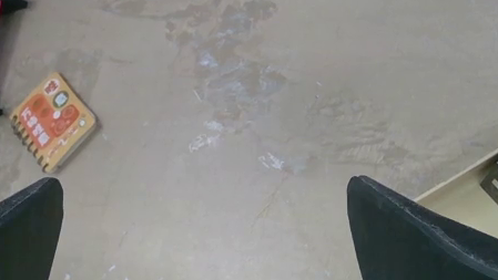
With respect to the gripper tips, the lateral displacement of the tan tray seen at (459, 200) is 194mm to the right.
To be level with the tan tray seen at (459, 200), the gripper must still advance 110mm.
